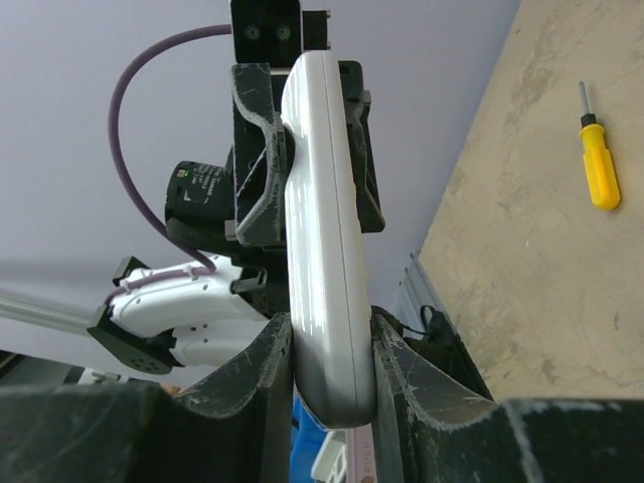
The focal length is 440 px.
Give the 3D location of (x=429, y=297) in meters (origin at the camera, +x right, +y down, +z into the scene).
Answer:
(0.162, 0.084, 0.652)

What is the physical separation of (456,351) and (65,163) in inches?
26.82

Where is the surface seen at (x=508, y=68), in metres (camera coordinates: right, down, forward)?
(0.260, -0.240, 0.597)

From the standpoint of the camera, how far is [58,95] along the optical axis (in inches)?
27.60

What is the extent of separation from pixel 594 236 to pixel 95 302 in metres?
0.823

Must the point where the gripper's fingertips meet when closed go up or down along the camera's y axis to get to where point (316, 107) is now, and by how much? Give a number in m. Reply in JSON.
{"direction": "up", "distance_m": 0.073}

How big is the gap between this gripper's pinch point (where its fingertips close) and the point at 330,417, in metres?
0.041

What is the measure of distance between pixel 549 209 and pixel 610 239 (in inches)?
3.64

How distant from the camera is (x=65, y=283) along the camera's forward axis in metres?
0.824

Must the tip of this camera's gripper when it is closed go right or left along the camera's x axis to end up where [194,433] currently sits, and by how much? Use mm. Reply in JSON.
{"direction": "left", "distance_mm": 17}

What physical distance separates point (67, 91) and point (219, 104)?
23.9 centimetres

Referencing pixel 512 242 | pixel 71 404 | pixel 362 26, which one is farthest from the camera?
pixel 362 26

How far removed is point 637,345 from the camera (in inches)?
10.87

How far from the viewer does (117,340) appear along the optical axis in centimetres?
47.6

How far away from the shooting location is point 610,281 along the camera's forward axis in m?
0.314

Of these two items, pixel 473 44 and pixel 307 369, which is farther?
pixel 473 44

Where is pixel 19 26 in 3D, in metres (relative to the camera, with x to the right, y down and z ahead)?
(-0.449, -0.320, 0.667)

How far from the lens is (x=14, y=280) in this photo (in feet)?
2.704

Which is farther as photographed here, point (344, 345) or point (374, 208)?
point (374, 208)

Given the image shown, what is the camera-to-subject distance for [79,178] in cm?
75.0

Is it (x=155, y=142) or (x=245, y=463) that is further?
(x=155, y=142)

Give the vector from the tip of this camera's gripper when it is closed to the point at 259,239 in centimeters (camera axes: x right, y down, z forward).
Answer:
(-3.4, -2.9, 5.9)

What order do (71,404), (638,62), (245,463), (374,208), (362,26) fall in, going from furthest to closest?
1. (362,26)
2. (638,62)
3. (374,208)
4. (245,463)
5. (71,404)

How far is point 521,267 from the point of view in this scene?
435mm

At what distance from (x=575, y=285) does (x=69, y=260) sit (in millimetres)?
807

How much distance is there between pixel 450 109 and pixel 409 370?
2.207 feet

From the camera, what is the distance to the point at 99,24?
663 mm
